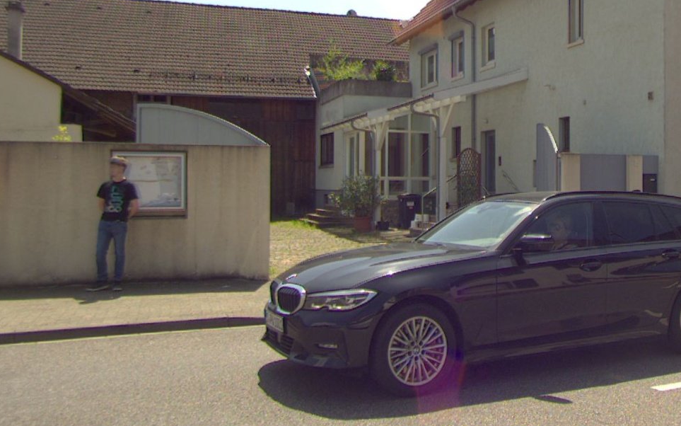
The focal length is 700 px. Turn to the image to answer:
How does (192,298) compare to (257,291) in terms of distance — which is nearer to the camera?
(192,298)

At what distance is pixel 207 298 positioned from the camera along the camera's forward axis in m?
9.22

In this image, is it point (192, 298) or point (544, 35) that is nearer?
point (192, 298)

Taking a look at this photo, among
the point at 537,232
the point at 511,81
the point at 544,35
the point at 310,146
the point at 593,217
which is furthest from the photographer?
the point at 310,146

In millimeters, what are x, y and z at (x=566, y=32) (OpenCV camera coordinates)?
(5330, -4076, 15670)

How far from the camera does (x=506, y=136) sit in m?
18.6

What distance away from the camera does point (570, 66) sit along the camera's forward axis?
15.5 m

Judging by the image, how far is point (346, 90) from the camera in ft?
83.1

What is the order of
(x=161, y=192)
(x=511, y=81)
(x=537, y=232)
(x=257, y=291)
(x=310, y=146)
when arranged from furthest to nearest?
(x=310, y=146) > (x=511, y=81) > (x=161, y=192) > (x=257, y=291) > (x=537, y=232)

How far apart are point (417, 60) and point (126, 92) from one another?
1134cm

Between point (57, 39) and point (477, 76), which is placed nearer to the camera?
point (477, 76)

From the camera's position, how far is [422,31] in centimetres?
2448

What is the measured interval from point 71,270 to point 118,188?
139 cm

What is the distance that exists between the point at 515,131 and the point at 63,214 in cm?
1163

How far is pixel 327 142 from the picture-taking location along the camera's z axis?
92.0 ft

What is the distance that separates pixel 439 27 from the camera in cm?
2303

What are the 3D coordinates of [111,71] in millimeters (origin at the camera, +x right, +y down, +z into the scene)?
(-8781, -5364, 28779)

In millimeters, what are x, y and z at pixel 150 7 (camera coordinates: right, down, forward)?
(-8802, -9346, 34296)

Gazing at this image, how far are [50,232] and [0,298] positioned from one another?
1.19m

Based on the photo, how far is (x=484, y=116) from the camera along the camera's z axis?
1986cm

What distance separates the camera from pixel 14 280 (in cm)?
1027

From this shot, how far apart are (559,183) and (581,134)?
349 cm

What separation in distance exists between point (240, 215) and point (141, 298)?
2.12 meters
